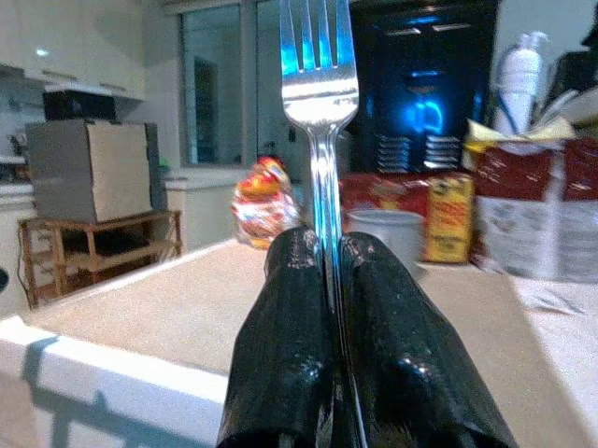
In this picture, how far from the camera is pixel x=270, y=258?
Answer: Roughly 3.3 inches from the viewpoint.
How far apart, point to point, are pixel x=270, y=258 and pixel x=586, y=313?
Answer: ~15.7 inches
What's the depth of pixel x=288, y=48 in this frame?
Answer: Roughly 5.1 inches.
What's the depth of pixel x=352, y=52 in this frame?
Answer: Somewhere near 5.0 inches.
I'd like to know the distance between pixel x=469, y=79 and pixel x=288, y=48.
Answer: Somewhere around 26.2 inches.
